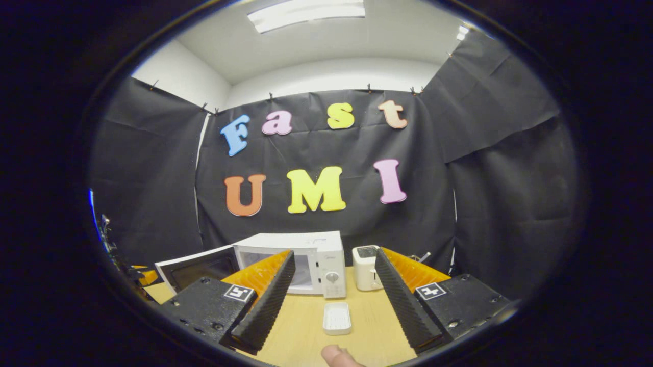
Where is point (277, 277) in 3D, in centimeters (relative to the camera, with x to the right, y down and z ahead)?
(-3.6, 7.4, 9.8)

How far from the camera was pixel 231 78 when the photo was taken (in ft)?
4.94

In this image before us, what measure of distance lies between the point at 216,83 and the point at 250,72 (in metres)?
0.52

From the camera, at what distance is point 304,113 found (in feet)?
3.63

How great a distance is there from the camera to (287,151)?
1.06 meters

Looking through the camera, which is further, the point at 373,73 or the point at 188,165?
the point at 373,73

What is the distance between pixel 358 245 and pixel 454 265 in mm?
765

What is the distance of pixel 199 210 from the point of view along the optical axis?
0.91m

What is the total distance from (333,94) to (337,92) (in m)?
0.04

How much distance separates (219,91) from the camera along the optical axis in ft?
4.85

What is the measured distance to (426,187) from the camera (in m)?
0.92

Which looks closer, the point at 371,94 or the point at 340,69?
the point at 371,94

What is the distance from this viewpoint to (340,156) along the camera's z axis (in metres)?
1.04

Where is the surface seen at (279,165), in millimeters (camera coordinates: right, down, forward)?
(-323, -164, 1045)

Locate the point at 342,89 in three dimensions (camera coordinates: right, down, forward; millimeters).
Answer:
(121, -907, 1124)

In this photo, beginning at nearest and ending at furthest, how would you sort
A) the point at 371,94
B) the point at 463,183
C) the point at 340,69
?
the point at 463,183, the point at 371,94, the point at 340,69

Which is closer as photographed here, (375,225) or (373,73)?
(375,225)

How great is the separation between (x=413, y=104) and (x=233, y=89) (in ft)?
7.09

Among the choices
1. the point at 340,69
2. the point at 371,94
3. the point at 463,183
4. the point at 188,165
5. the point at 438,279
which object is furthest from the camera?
the point at 340,69

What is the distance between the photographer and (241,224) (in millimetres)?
930

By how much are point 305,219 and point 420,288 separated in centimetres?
93.5

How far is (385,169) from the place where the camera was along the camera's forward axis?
0.98m

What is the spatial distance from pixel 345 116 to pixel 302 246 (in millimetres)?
1003
